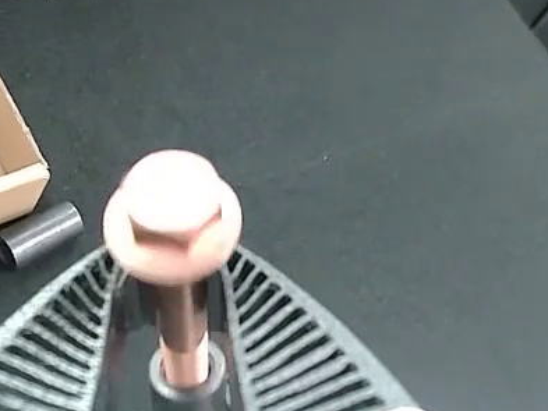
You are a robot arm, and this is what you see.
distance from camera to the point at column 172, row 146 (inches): 12.1
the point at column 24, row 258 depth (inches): 9.7
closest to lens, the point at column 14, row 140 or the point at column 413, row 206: point at column 14, row 140
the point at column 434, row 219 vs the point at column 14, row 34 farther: point at column 434, row 219
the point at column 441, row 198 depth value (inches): 14.4
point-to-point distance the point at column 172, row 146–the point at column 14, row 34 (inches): 3.7
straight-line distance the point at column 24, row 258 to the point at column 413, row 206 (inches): 8.1
